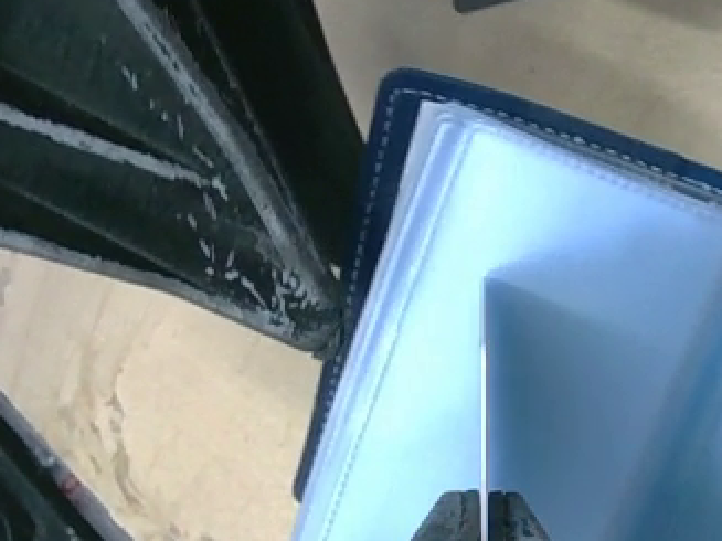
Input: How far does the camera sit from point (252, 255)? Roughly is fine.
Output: about 17 centimeters
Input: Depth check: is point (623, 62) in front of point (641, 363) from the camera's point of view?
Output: no
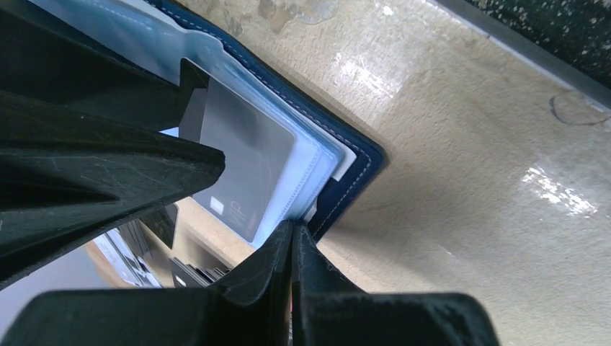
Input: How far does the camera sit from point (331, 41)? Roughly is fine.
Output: about 9 centimeters
